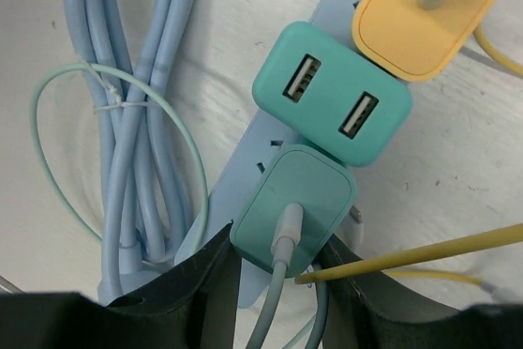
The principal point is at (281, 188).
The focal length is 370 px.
Q1. What translation vector, in cm, points from the camera to the light blue power strip? Axes: x forward, y left, z up.
A1. (15.2, 0.8, 2.0)

